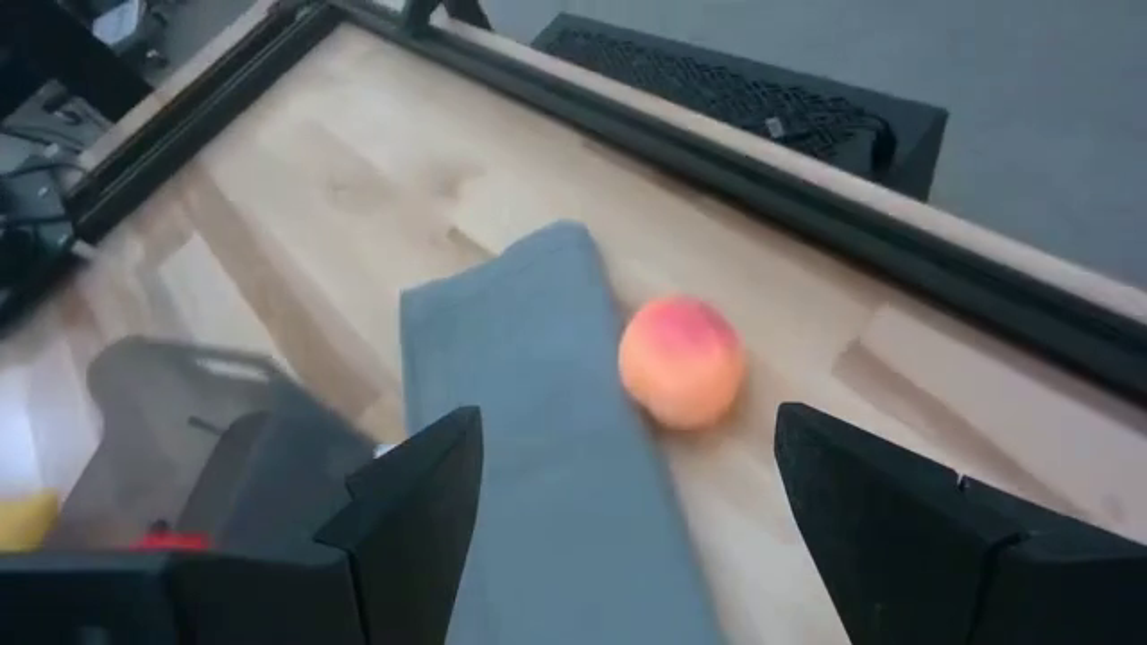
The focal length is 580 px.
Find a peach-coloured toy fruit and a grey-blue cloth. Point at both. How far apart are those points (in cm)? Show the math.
Peach-coloured toy fruit: at (678, 355), depth ≈ 22.6 cm
Grey-blue cloth: at (583, 574), depth ≈ 22.7 cm
Difference in the image plane ≈ 9.3 cm
Depth difference = 22.7 - 22.6 = 0.1 cm
Distance = √(difference in the image plane² + depth difference²) = √(9.3² + 0.1²) = 9.3 cm
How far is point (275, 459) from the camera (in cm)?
23.4
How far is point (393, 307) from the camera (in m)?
0.349
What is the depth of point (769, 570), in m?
0.217
